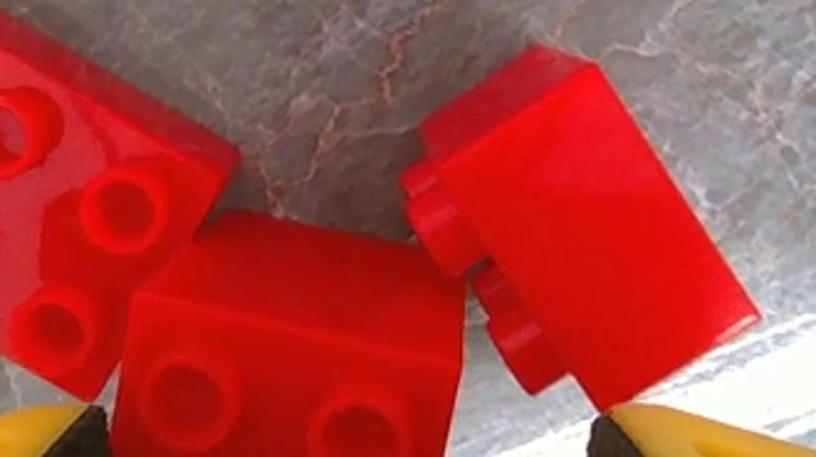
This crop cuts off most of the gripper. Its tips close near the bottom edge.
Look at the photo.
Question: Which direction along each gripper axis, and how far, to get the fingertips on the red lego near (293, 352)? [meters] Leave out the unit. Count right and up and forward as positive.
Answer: (-0.005, 0.010, 0.002)

